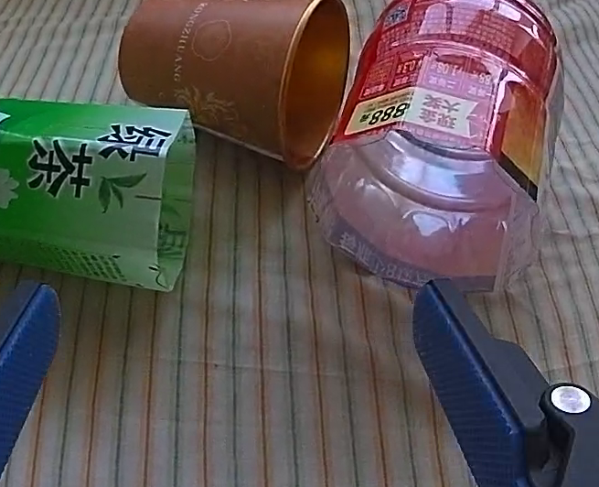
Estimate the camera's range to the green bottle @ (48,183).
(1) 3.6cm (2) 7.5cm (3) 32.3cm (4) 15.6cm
(4) 15.6cm
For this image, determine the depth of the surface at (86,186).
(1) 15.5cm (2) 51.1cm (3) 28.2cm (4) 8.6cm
(1) 15.5cm
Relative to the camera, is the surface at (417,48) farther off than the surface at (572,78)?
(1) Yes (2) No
(2) No
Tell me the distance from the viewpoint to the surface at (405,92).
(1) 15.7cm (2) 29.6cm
(1) 15.7cm
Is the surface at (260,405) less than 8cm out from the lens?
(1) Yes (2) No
(2) No
